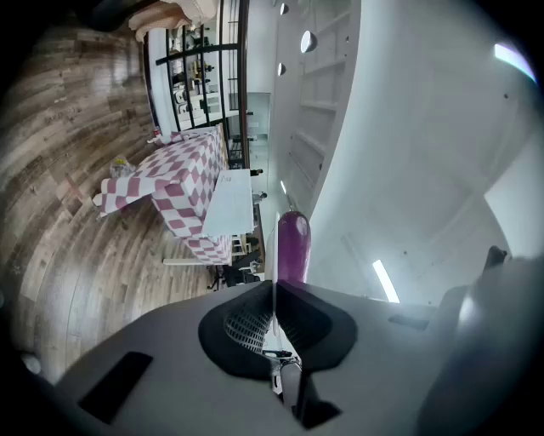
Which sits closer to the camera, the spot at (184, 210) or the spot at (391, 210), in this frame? The spot at (184, 210).
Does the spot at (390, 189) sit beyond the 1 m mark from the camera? Yes.
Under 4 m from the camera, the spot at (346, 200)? Yes.
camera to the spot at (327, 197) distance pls 2.20 m.
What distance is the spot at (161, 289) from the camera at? 0.96 m.
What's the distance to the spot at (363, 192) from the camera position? 2.17 m.
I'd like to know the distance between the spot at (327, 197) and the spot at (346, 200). 0.46 m.
